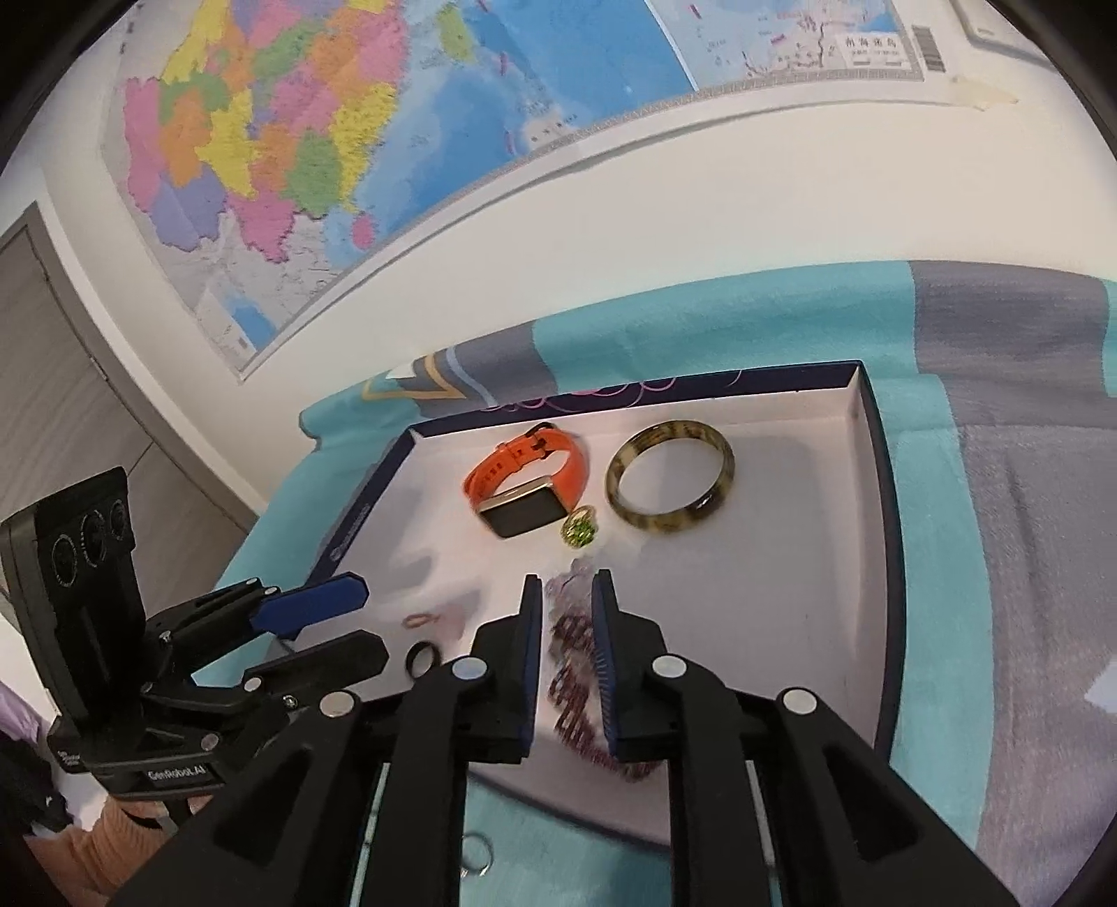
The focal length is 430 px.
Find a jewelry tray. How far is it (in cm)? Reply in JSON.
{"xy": [781, 590], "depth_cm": 13.8}
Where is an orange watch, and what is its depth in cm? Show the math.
Pixel: (544, 499)
Opposite edges: (474, 510), (583, 454)
Span in the image = √((583 - 474)² + (510 - 454)²) = 123 px
Real span ≈ 6.1 cm
Distance = focal length · real span / span in the image = 430 · 6.1 / 123 = 21.3 cm
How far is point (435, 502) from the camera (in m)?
0.273
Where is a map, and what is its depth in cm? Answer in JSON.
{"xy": [262, 225], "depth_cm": 30.4}
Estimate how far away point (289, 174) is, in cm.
24.9
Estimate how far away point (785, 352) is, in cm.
22.0
